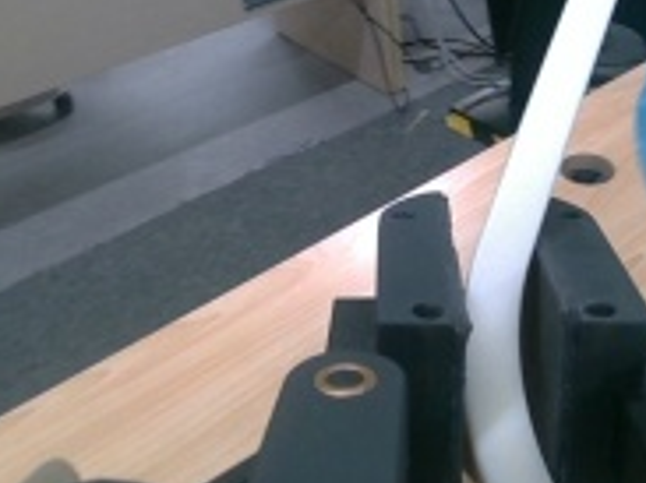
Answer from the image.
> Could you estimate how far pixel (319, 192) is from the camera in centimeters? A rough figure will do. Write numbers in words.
One hundred sixty-seven centimetres.
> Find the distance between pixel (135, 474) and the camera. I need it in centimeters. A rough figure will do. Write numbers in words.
Forty-seven centimetres.
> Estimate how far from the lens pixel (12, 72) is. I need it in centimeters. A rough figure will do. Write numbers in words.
One hundred forty-four centimetres.
